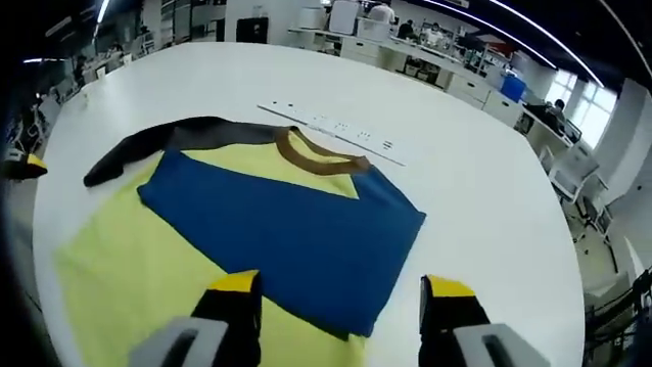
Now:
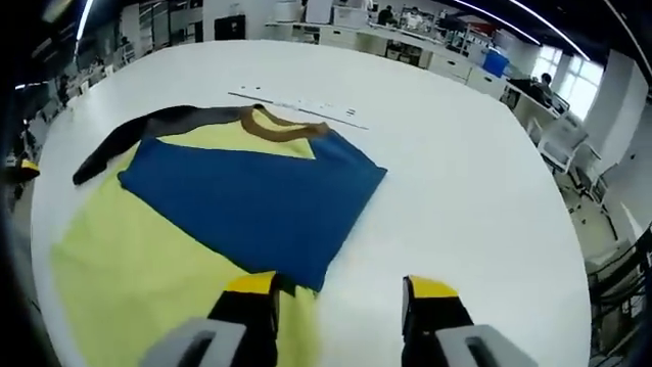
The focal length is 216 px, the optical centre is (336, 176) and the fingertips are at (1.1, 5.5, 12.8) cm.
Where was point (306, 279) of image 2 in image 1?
[357, 328]
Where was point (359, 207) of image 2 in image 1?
[402, 254]
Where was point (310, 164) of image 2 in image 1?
[353, 203]
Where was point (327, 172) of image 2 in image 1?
[370, 214]
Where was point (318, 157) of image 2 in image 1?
[361, 197]
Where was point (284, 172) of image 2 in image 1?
[326, 210]
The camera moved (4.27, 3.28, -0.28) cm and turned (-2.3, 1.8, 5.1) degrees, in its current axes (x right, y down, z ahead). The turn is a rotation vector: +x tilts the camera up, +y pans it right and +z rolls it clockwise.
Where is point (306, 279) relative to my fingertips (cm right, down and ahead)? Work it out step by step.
Match in image 1: (357, 328)
Lens distortion: too large to triangulate
Depth ≈ 14.3 cm
Right of the camera ≈ -2.2 cm
Down from the camera ≈ 7.5 cm
Offset = (right, down, depth) - fingertips = (-2.2, 7.5, 14.3) - (1.1, 5.5, 12.8) = (-3.3, 2.0, 1.5) cm
Between the fingers? no
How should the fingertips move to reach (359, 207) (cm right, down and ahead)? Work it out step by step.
Match in image 1: (402, 254)
Lens distortion: too large to triangulate
Depth ≈ 19.8 cm
Right of the camera = (x - centre x) * depth / focal length = (359 - 336) * 19.8 / 216 = 2.1 cm
Down from the camera = (y - centre y) * depth / focal length = (207 - 176) * 19.8 / 216 = 2.8 cm
Offset = (right, down, depth) - fingertips = (2.1, 2.8, 19.8) - (1.1, 5.5, 12.8) = (1.0, -2.7, 7.0) cm
Between the fingers? no
